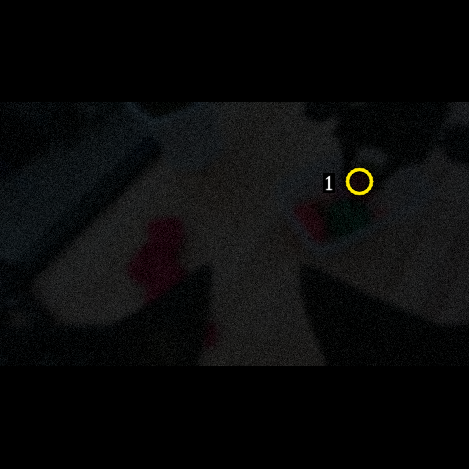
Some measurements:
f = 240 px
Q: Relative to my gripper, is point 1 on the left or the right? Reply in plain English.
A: It's right for point 1.
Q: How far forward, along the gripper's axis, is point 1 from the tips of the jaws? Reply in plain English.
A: About 21.1 centimetres along the axis.
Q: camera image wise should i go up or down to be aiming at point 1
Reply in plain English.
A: Move the hand up.
